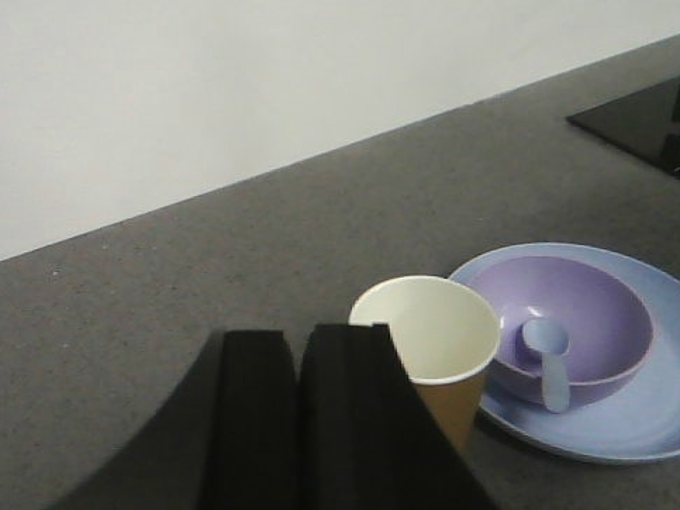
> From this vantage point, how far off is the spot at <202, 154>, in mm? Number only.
741
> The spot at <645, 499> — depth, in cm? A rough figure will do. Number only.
47
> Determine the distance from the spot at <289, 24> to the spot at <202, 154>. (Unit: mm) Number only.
167
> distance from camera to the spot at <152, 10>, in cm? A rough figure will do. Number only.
63
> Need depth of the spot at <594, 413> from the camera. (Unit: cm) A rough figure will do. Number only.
51
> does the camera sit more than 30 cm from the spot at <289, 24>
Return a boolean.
True
